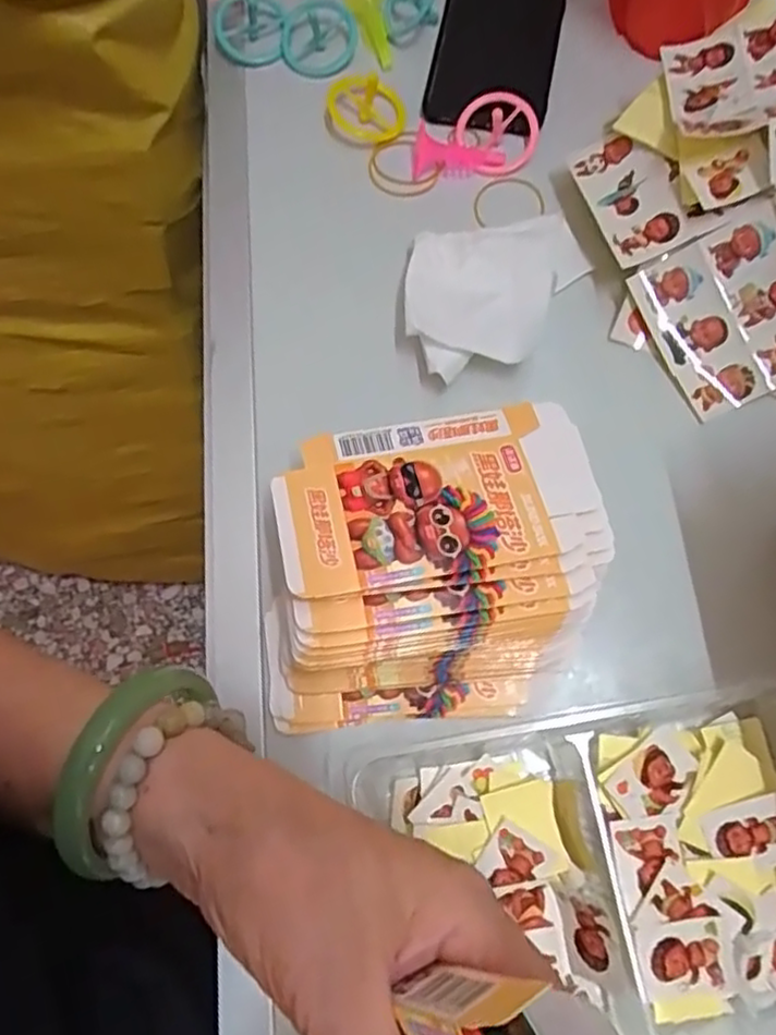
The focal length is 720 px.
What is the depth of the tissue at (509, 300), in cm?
40.0
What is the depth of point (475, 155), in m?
0.427
